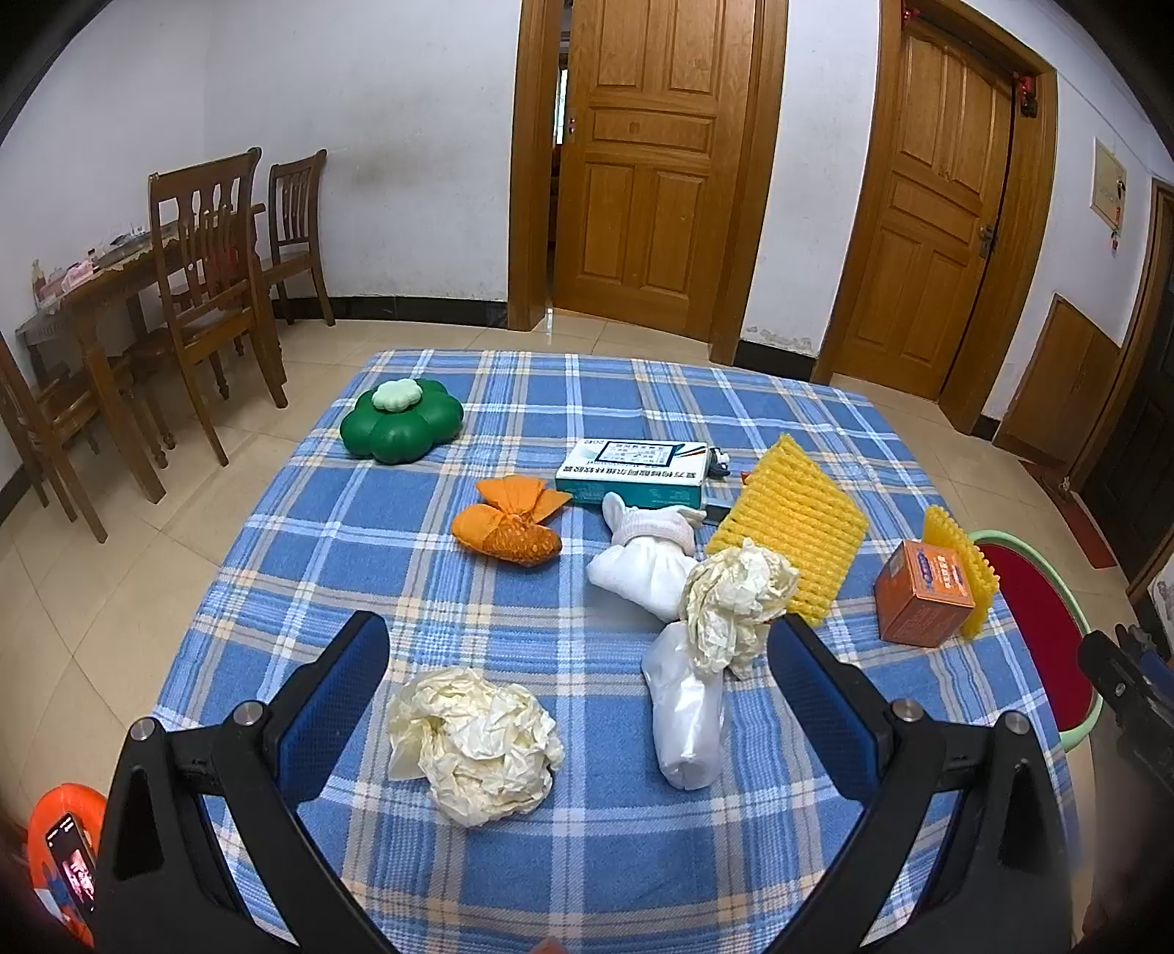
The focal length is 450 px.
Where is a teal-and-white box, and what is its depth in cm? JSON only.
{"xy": [646, 472], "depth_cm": 26.3}
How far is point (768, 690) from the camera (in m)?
0.194
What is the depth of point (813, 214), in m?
1.298
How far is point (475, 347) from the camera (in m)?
1.755
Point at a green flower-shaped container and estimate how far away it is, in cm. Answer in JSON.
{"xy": [405, 435], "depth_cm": 29.7}
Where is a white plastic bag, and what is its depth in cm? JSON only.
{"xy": [687, 700], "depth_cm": 15.9}
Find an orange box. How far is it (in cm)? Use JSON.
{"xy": [923, 594], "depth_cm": 18.5}
